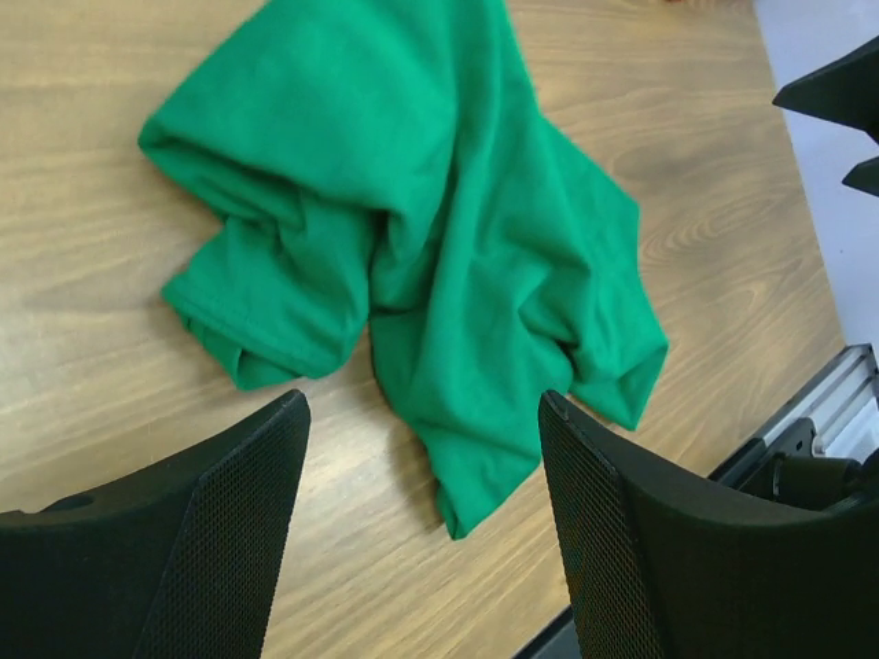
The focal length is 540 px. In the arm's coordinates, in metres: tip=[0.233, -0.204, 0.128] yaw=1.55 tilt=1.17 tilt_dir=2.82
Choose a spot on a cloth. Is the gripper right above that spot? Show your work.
Cloth: at (386, 175)
Where the gripper would land: (281, 420)
Gap right in the picture: about 0.004 m
Gap up in the picture: about 0.082 m
Picture right, in the arm's axes = (cos(yaw), sin(yaw)) = (cos(1.55), sin(1.55)) = (0.021, 1.000)
Picture up, in the arm's axes = (-sin(yaw), cos(yaw)) = (-1.000, 0.021)
Move = gap right * picture right + gap up * picture up = 0.004 * (0.021, 1.000) + 0.082 * (-1.000, 0.021) = (-0.082, 0.006) m
Target = tip + move = (0.233, -0.204) + (-0.082, 0.006) = (0.151, -0.198) m
Length of the move = sqrt((-0.082)^2 + 0.006^2) = 0.082 m
Lined up (within 0.02 m)? 0.082 >= 0.02, so no
